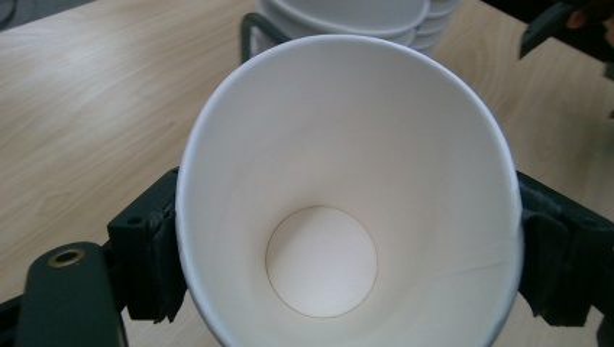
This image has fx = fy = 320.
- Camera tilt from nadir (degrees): 35
